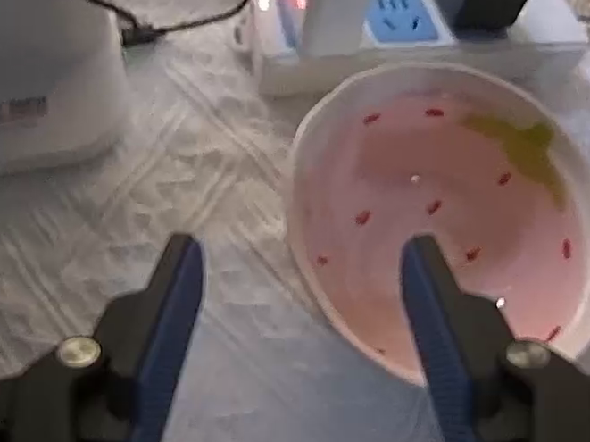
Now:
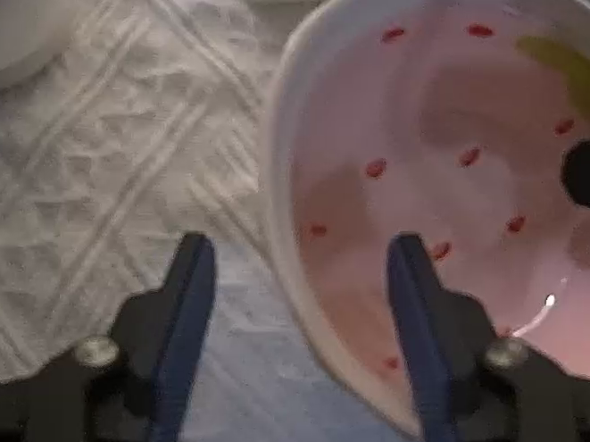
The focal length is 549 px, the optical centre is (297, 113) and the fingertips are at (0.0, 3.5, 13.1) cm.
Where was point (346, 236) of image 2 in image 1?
[344, 265]
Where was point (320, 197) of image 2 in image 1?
[324, 238]
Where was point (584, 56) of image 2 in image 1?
[513, 126]
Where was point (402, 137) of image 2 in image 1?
[382, 194]
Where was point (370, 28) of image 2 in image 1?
[356, 114]
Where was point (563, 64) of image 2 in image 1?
[499, 133]
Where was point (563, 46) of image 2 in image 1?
[497, 120]
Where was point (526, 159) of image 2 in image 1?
[476, 205]
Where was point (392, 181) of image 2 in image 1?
[376, 226]
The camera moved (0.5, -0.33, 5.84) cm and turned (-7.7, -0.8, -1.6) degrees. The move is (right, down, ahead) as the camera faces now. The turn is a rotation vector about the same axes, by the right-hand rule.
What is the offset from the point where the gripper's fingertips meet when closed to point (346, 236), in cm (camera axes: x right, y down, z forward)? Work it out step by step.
Same point in image 1: (344, 265)
Lens distortion: too large to triangulate
Depth ≈ 14.6 cm
Right of the camera = (x − centre x) × depth ÷ focal length = (346 − 297) × 14.6 ÷ 549 = 1.3 cm
Down from the camera = (y − centre y) × depth ÷ focal length = (236 − 113) × 14.6 ÷ 549 = 3.3 cm
Offset = (right, down, depth) − fingertips = (1.3, 3.3, 14.6) − (0.0, 3.5, 13.1) = (1.3, -0.2, 1.5) cm
Between the fingers? no
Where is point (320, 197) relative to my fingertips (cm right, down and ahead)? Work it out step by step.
Same point in image 1: (324, 238)
Lens distortion: small
Without the rotation = (324, 238) rotated by (7.7, 0.8, 1.6) degrees = (329, 163)
Parallax in y = 163 − 197 = -34 px
Pixels from centre = 163 − 113 = 50 px
Depth = (focal length × move down − pixels from centre × move ahead) ÷ parallax = (549 × (-0.33) − 50 × 5.84) ÷ (-34) = (-181.17 − 292) ÷ (-34) = -473.17 ÷ (-34) = 13.9 cm
Right of the camera = (x − centre x) × depth ÷ focal length = (320 − 297) × 13.9 ÷ 549 = 0.6 cm
Down from the camera = (y − centre y) × depth ÷ focal length = (197 − 113) × 13.9 ÷ 549 = 2.1 cm
Offset = (right, down, depth) − fingertips = (0.6, 2.1, 13.9) − (0.0, 3.5, 13.1) = (0.6, -1.4, 0.8) cm
Between the fingers? maybe
